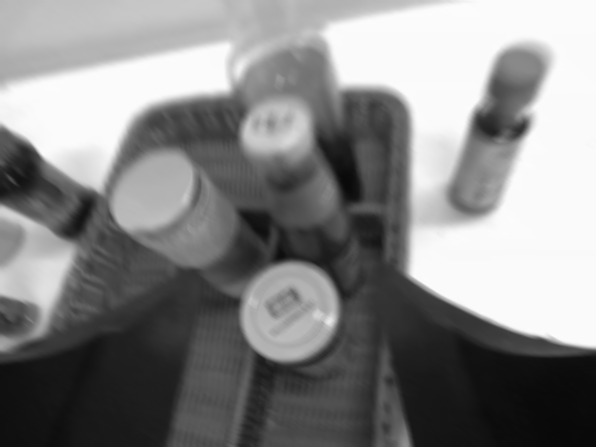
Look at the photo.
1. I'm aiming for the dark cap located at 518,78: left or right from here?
right
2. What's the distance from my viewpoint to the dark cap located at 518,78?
about 200 millimeters
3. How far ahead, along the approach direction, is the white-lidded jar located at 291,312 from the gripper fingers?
about 23 millimeters
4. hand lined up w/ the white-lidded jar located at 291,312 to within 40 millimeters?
no
